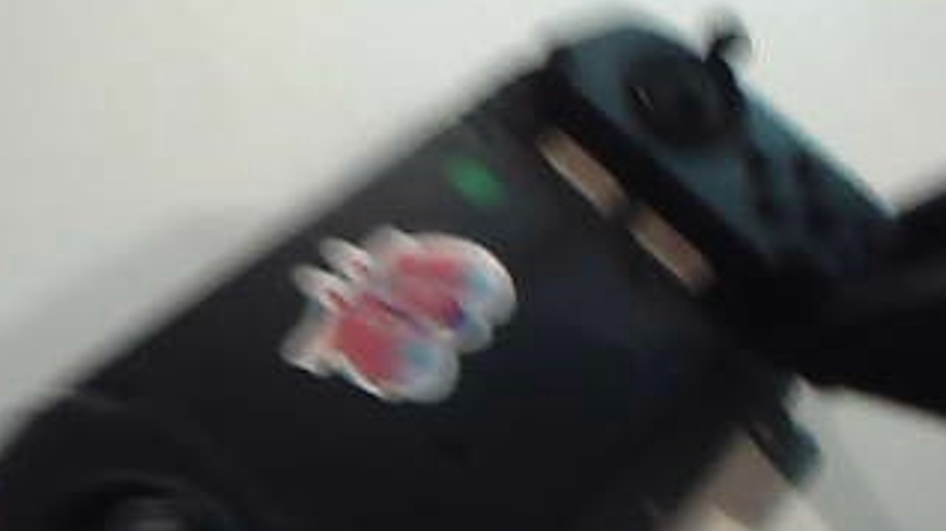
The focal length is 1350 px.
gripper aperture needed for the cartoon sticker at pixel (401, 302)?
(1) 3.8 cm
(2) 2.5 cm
(1) 3.8 cm

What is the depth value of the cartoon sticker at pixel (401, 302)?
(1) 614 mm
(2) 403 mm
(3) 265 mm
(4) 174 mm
(3) 265 mm

